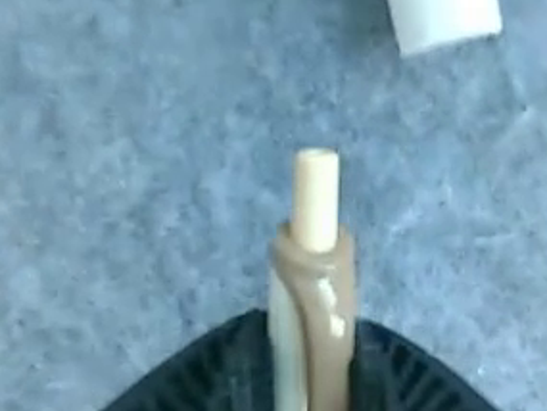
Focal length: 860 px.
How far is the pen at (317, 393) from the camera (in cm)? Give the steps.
Physical size: about 1.0 cm
Endpoints: (273, 392), (347, 394)
Size in pixels = sqrt((347 - 273)^2 + (394 - 392)^2) = 74 px
Depth = focal length * physical size / size in pixels = 860 * 1.0 / 74 = 11.6 cm
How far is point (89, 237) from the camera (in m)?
0.18
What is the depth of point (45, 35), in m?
0.18
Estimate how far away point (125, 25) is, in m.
0.18
